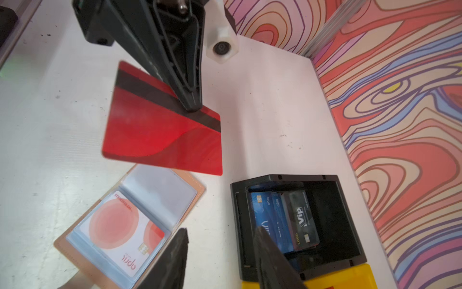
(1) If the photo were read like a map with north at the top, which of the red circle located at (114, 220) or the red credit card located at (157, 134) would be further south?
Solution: the red circle
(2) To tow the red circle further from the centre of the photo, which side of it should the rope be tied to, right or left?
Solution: left
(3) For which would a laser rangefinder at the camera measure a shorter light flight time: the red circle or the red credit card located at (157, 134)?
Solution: the red credit card
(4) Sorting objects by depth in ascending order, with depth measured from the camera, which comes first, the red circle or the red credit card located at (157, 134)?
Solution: the red credit card
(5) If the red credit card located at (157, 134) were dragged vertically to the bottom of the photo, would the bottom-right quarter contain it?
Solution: no
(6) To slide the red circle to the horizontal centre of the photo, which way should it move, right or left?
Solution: right
